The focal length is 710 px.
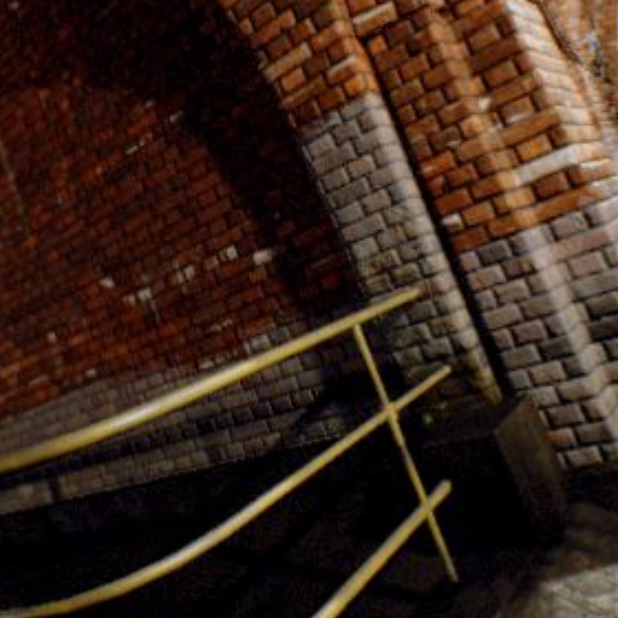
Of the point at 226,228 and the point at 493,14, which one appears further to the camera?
the point at 226,228

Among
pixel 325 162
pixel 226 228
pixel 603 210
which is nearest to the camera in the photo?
pixel 603 210

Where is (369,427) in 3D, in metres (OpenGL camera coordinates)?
(0.21, -0.41, -2.75)

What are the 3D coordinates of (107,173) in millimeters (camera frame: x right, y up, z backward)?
(-1382, 942, -4622)

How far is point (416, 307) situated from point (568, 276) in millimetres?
683

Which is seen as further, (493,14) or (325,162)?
(325,162)

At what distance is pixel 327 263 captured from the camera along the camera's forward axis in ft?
12.6

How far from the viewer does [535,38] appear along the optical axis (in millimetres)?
3353

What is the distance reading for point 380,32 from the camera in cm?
329

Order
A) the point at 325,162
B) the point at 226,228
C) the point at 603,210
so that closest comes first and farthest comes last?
the point at 603,210
the point at 325,162
the point at 226,228

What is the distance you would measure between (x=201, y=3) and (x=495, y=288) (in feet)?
7.64

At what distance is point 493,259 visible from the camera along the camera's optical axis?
327 centimetres

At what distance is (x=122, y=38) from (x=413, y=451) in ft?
9.99

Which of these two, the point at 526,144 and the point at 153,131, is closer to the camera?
the point at 526,144

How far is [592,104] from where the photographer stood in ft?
25.2

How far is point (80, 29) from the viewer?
14.7 ft

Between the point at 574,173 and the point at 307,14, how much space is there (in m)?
1.45

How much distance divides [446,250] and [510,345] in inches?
20.4

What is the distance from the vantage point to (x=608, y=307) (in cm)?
322

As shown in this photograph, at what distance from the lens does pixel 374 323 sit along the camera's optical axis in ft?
11.7

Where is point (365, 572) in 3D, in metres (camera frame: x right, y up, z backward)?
(0.17, -0.82, -2.48)

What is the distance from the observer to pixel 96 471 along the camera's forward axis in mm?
5266

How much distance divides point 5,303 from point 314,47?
350 centimetres
